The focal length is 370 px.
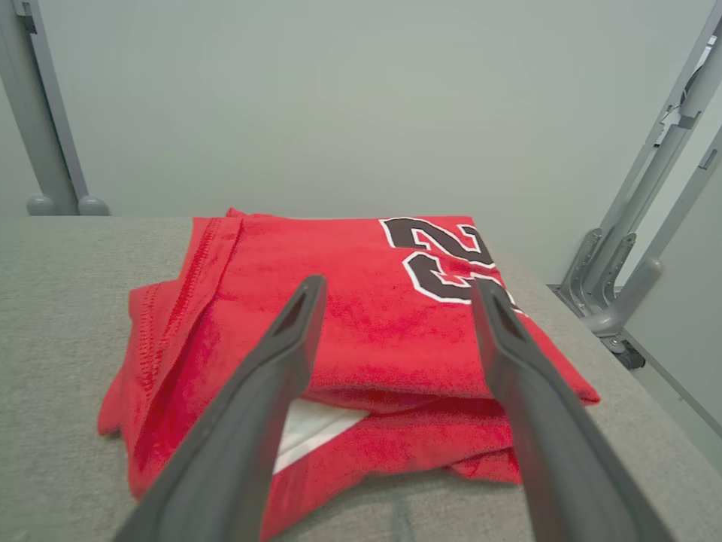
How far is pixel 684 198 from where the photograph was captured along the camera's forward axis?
59.4cm

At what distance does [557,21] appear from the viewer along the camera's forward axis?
1.769 feet

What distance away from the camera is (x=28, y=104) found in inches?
21.11

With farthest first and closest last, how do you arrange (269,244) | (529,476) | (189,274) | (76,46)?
1. (76,46)
2. (269,244)
3. (189,274)
4. (529,476)

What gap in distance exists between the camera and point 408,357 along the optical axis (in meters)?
0.158

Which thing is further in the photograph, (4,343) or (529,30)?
(529,30)

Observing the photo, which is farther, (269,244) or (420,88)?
(420,88)

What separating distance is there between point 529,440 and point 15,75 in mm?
725

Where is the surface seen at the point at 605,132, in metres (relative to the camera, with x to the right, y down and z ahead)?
(0.472, -0.270, 0.656)

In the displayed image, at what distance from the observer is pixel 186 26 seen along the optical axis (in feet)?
1.650

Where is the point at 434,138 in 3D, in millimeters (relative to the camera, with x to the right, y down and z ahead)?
(128, -234, 633)

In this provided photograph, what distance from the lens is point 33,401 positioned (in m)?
0.192

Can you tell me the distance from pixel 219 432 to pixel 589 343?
1.051 feet

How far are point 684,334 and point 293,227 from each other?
74.1cm

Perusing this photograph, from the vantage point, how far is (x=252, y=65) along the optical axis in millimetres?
539

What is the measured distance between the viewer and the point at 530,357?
0.077 metres

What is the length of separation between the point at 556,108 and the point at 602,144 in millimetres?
145
